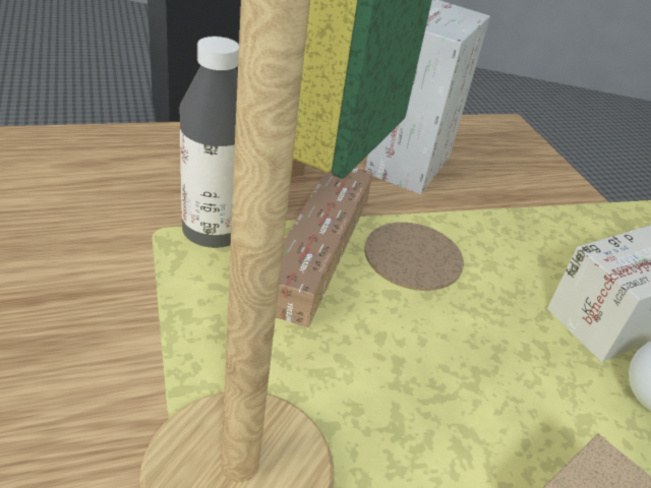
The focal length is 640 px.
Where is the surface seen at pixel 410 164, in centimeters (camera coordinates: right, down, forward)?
(8.8, -8.3, 65.6)

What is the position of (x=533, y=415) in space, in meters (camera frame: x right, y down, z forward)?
(0.153, 0.126, 0.462)

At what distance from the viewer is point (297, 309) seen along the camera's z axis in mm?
493

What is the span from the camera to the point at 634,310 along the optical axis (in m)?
0.474

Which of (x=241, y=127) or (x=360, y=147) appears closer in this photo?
(x=241, y=127)

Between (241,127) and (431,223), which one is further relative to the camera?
(431,223)

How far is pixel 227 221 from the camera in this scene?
21.56 inches

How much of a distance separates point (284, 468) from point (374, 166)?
0.370 m

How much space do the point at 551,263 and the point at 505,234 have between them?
0.181 feet

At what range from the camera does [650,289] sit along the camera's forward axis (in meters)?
0.478

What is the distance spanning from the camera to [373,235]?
59.9cm

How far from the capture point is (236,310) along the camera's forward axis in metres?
0.292

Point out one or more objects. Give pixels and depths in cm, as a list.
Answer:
- box (432,99): 60.6 cm
- coaster (414,256): 58.2 cm

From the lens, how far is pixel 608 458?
36.5cm

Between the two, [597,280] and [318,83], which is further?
[597,280]

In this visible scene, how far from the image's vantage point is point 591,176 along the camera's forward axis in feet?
7.185

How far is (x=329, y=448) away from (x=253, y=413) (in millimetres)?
89

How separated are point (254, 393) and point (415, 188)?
38.9 cm
